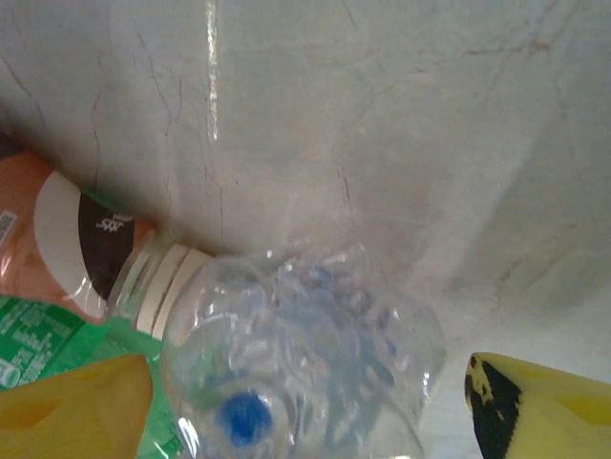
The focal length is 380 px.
Question: Vertically in the image, from the green bottle at (43,338) to the brown-orange bottle at (57,244): up or down?
Answer: up

Question: Would the brown-orange bottle at (57,244) need to move right to be level horizontally with the gripper, the gripper staying put?
Answer: Yes

Question: gripper goes 10 cm forward, fingertips short of the green bottle at (43,338)?
Answer: No

Question: To reach where the green bottle at (43,338) sits, must the brown-orange bottle at (57,244) move closer to the camera or farther from the camera?
Answer: farther

